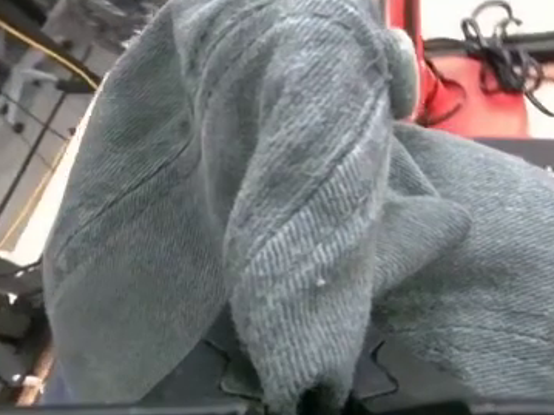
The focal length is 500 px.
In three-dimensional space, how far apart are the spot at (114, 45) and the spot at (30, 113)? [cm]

Roughly 133.0cm.

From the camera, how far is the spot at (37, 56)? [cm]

Maybe 294.0cm.

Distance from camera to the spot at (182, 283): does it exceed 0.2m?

no

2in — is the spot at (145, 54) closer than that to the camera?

no

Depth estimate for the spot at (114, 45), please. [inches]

I'd estimate 82.0in.

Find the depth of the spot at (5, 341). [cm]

That's 57.8cm.

